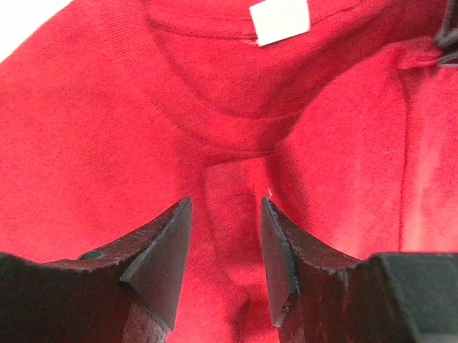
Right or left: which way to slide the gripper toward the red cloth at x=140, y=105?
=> Left.
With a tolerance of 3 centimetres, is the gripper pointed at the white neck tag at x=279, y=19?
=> No.
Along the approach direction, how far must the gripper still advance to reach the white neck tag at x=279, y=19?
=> Approximately 7 centimetres.
